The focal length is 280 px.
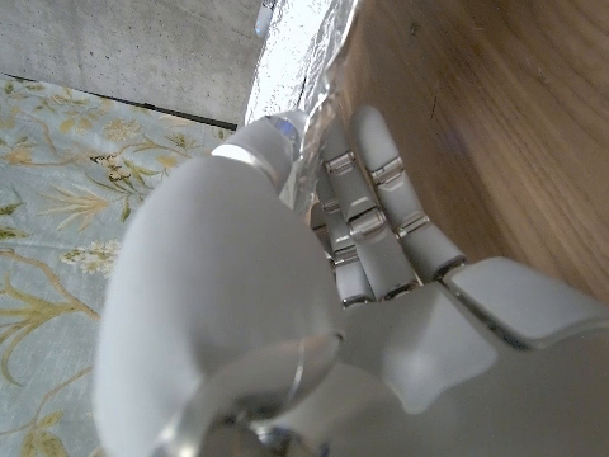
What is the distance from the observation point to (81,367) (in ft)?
1.282

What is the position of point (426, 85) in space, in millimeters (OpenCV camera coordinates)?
(132, -140, 298)

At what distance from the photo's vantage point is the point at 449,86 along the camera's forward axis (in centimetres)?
26.9

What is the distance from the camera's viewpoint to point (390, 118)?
1.138 ft

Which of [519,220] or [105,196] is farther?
[105,196]

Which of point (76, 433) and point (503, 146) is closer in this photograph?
point (503, 146)

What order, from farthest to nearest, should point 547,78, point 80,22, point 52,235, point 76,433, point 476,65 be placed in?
1. point 80,22
2. point 52,235
3. point 76,433
4. point 476,65
5. point 547,78

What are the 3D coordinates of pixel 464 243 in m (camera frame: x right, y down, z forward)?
(0.135, 0.011, 0.229)

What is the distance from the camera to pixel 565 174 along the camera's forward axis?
0.172m

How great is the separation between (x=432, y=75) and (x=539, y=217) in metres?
0.180

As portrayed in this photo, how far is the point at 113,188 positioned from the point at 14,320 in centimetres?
27.9

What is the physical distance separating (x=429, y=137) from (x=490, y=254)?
12.8cm

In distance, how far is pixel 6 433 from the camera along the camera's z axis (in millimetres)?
327

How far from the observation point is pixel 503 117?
215 millimetres

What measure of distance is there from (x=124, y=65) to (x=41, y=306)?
2.150ft

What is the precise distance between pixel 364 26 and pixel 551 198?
0.380 meters

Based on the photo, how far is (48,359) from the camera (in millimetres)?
382

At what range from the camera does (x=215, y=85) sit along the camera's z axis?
87.1 cm

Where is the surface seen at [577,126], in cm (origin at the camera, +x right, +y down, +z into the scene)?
(17.3, -5.9, 17.0)

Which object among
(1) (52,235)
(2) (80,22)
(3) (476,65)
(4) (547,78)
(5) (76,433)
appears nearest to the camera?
(4) (547,78)

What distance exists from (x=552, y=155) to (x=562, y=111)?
2.7 centimetres

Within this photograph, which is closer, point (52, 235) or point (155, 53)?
point (52, 235)

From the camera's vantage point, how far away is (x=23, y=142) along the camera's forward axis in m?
0.591
